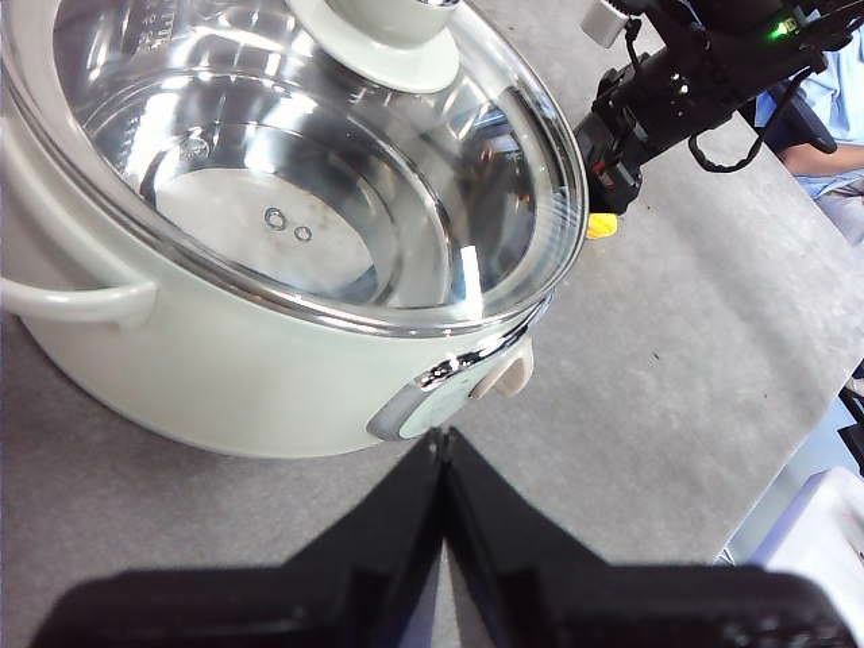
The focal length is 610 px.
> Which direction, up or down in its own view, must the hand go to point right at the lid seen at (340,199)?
Up
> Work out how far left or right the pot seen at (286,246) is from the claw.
Left 87 mm
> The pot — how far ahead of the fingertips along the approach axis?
222 mm
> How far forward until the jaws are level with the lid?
255 mm
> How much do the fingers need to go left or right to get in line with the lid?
Left 61 mm
